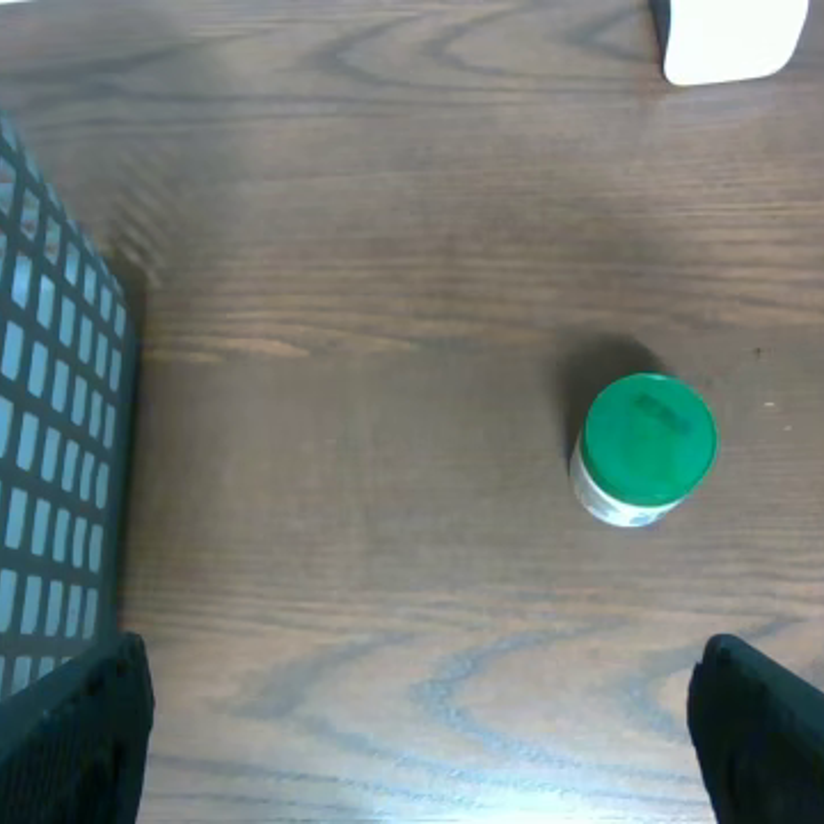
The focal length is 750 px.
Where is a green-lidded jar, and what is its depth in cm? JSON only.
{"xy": [646, 449], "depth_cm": 37.2}
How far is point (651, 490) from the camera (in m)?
0.370
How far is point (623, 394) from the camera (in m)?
0.382
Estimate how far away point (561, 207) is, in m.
0.512
